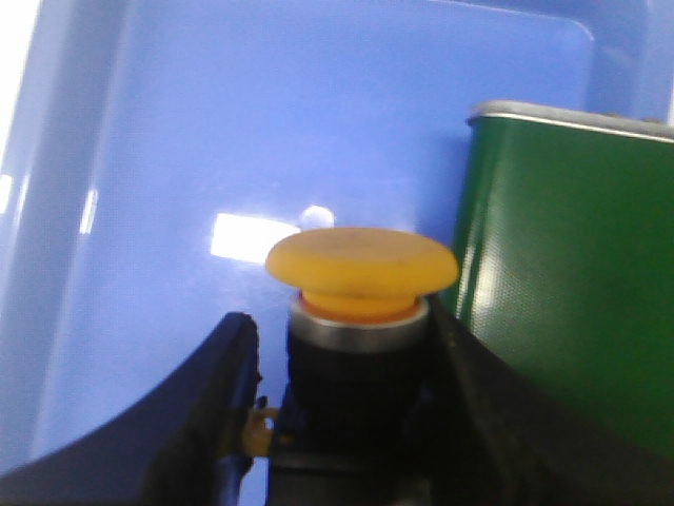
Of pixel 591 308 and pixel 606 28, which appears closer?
pixel 591 308

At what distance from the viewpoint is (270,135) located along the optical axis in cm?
23.1

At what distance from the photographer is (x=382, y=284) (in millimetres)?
101

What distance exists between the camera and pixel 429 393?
0.345 feet

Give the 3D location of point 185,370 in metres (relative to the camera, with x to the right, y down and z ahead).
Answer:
(-0.027, 0.025, 0.093)

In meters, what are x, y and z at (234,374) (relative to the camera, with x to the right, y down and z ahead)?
(-0.021, 0.028, 0.103)

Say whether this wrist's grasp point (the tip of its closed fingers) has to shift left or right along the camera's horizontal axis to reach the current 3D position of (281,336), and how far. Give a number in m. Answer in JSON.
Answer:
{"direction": "left", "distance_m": 0.024}

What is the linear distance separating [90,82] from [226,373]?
175 mm

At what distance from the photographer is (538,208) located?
0.159 metres

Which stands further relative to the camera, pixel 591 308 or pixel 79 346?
pixel 79 346

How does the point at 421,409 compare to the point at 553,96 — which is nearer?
the point at 421,409

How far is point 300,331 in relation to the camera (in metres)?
0.100

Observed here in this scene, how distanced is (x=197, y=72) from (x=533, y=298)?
0.561 ft

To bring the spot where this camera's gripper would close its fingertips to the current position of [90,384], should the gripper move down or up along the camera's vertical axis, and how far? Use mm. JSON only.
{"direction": "down", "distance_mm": 34}

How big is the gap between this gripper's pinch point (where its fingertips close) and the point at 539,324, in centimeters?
7.4

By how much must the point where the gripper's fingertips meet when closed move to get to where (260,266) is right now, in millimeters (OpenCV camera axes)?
(-34, -18, 113)

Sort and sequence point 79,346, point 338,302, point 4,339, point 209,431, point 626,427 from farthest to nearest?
point 79,346 → point 4,339 → point 626,427 → point 338,302 → point 209,431

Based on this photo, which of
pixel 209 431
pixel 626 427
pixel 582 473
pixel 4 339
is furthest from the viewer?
pixel 4 339

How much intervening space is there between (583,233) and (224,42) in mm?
170

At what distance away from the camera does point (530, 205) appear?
15.9cm

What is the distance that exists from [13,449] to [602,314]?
238 millimetres

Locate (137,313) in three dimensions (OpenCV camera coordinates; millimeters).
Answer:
(-89, 36, 232)

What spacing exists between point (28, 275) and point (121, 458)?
7.12 inches

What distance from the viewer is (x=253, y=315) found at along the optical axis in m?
0.228

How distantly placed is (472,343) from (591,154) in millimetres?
87

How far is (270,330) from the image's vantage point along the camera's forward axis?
228 millimetres

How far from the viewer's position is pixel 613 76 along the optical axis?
214 millimetres
